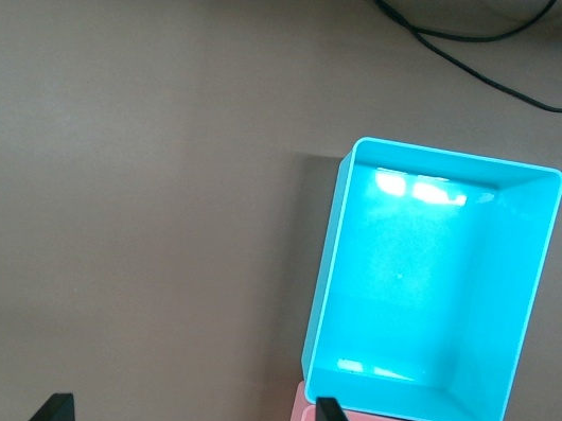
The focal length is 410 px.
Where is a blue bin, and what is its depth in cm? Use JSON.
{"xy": [438, 233], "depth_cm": 57.0}
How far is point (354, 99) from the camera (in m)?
0.551
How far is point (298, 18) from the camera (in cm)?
54.2
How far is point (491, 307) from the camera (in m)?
0.536
